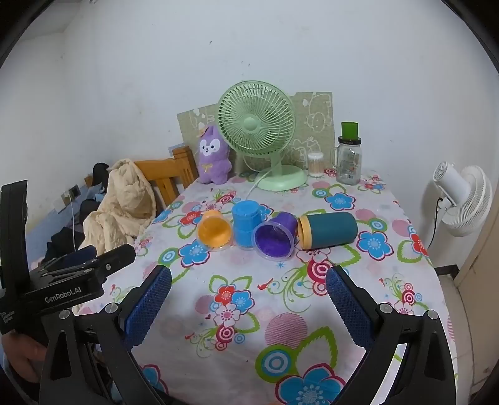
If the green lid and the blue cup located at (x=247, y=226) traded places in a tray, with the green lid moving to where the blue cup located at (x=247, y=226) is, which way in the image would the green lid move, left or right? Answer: Left
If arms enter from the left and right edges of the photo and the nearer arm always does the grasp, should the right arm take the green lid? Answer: Yes
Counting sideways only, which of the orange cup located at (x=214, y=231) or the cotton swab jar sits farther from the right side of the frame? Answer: The orange cup
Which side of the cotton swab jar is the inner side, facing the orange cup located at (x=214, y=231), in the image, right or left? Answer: Left
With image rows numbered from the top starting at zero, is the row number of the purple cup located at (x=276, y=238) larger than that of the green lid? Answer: Yes
